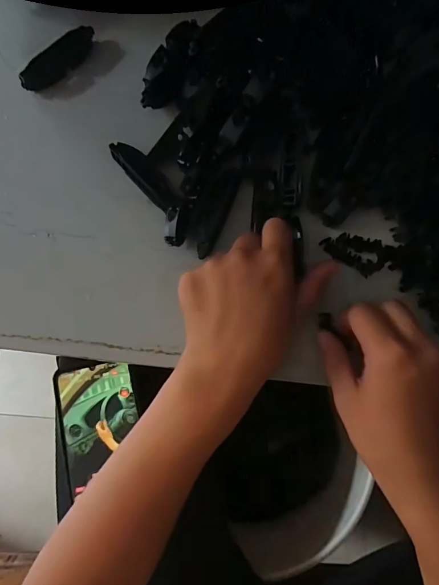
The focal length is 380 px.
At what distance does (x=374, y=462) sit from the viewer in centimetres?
22.3

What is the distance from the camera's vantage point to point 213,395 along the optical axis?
0.753 feet

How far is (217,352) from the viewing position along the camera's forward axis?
23.2cm

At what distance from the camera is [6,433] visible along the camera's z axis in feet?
2.81

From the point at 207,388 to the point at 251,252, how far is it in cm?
8.8

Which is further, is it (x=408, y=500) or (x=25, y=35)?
(x=25, y=35)

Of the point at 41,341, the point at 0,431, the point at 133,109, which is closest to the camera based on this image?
the point at 41,341

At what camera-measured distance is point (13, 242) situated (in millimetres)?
309

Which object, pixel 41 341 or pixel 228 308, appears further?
pixel 41 341

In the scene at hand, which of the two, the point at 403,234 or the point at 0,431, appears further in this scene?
the point at 0,431

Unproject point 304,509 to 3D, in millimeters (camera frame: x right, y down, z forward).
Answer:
(124, 316, 554)

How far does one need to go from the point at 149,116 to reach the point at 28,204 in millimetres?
131

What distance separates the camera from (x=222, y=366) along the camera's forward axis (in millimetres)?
230

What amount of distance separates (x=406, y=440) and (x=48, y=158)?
34.5cm

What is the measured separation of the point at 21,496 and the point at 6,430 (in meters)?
0.16

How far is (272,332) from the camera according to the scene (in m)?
0.24

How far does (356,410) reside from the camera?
23.3 centimetres

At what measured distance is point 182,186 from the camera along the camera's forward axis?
0.30 meters

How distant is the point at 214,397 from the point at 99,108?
0.28 metres

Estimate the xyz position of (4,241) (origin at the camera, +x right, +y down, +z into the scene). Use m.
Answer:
(-0.175, -0.042, 0.309)

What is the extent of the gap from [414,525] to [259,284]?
0.539ft

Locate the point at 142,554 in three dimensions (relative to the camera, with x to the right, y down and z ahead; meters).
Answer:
(-0.048, 0.162, 0.235)

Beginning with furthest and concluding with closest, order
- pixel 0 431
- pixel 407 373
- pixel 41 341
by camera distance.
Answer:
1. pixel 0 431
2. pixel 41 341
3. pixel 407 373
